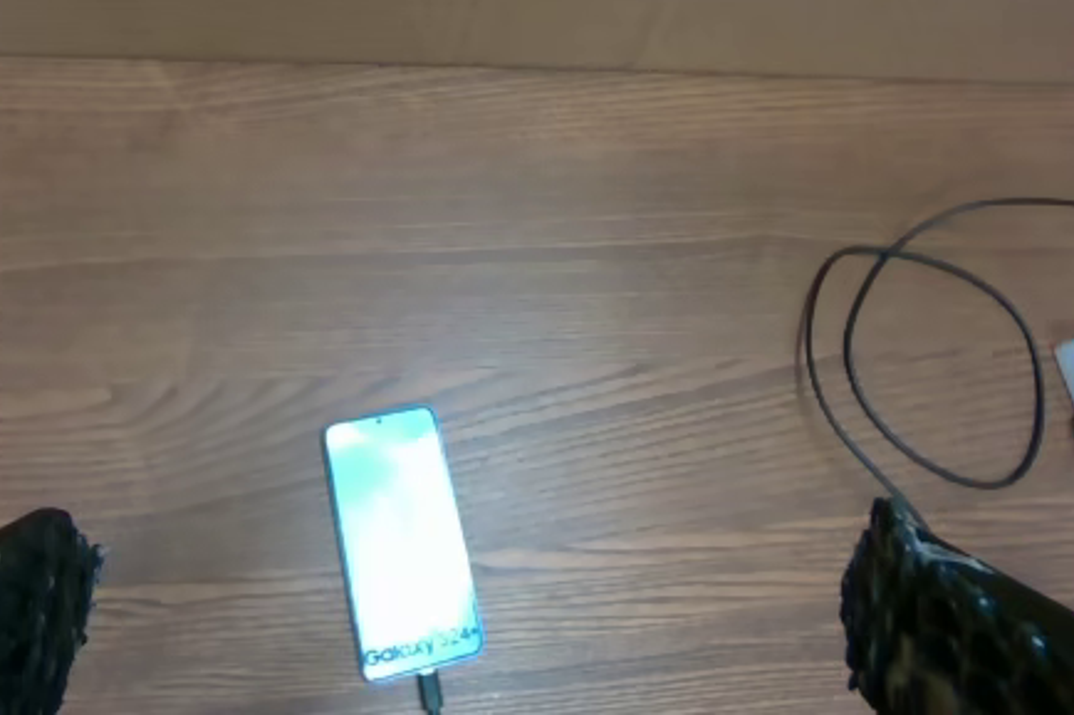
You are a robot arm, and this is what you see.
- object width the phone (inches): 3.0
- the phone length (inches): 6.2
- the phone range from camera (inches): 20.2
